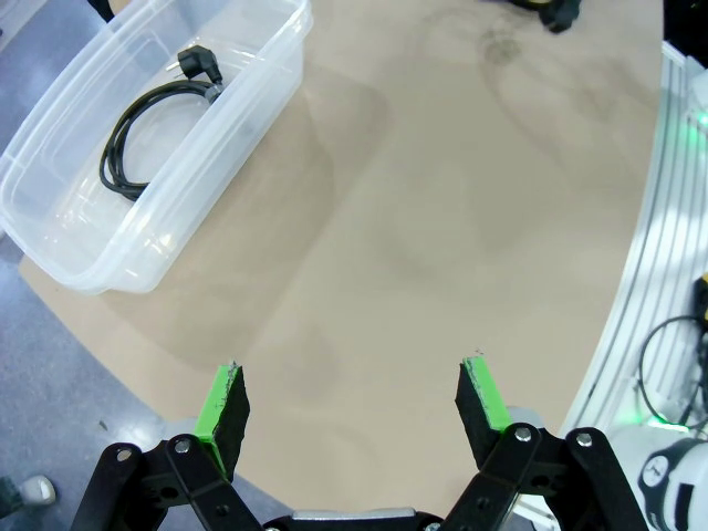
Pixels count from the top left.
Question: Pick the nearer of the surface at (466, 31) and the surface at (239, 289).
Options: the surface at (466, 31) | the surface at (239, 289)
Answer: the surface at (239, 289)

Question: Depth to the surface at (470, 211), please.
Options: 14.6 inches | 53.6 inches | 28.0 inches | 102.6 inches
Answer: 14.6 inches

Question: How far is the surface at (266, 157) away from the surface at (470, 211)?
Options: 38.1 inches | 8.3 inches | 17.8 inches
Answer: 8.3 inches

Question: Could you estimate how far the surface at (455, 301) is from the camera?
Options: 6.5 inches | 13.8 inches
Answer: 13.8 inches

